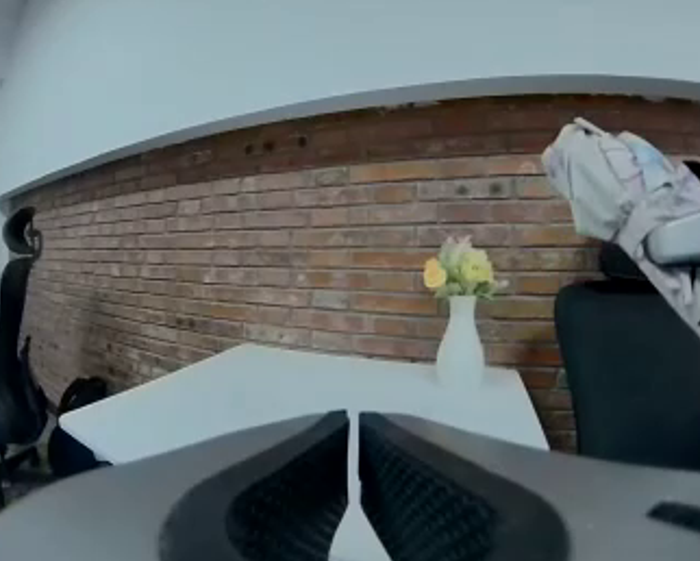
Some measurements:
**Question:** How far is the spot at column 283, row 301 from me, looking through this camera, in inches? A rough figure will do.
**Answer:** 38 inches.

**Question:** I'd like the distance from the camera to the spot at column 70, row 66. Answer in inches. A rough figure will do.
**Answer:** 45 inches.

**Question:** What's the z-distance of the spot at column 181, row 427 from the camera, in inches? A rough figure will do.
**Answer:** 20 inches.

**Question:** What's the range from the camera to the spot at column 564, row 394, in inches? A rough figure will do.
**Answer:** 29 inches.

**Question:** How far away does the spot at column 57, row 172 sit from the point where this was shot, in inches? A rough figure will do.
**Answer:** 48 inches.

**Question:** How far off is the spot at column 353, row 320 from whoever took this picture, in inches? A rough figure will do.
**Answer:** 36 inches.

